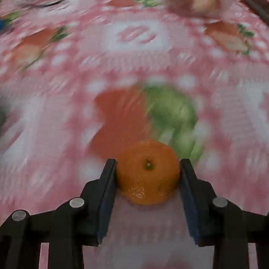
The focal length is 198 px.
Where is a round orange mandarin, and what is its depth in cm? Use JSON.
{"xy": [148, 175], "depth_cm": 9.8}
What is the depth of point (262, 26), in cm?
26.1
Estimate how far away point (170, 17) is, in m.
0.250
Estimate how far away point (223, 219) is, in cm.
6.7
